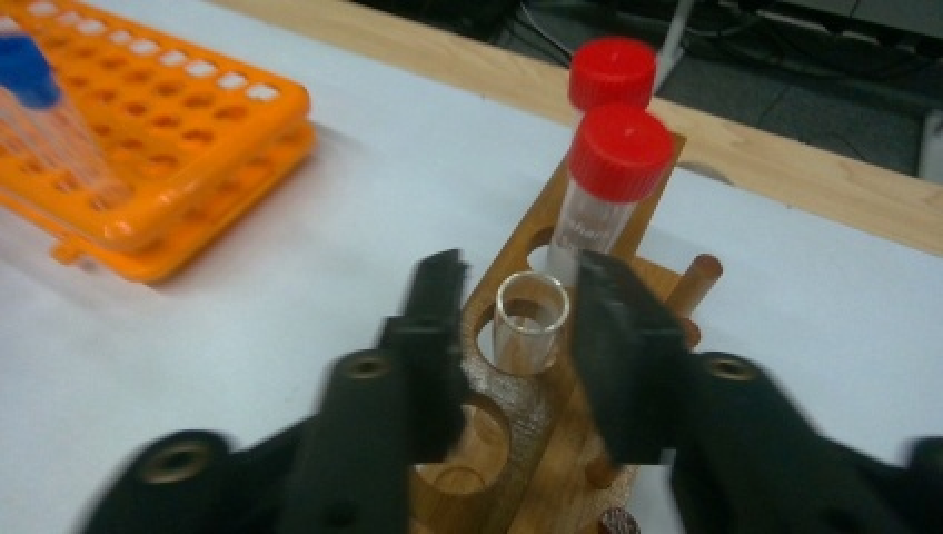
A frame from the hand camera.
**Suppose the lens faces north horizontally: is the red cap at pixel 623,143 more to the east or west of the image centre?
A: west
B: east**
B

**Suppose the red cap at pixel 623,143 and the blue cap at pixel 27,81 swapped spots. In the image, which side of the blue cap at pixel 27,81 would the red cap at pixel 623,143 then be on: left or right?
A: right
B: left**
B

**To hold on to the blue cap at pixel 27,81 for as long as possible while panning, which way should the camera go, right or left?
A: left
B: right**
A

